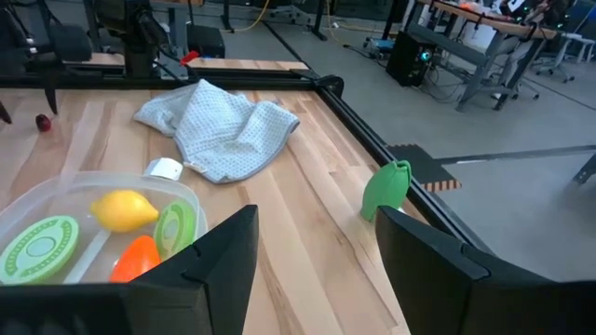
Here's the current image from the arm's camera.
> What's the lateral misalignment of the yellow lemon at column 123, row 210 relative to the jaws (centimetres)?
18.2 centimetres to the left
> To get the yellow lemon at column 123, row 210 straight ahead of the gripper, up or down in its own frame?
down
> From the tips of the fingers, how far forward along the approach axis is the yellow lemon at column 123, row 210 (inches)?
6.6 inches
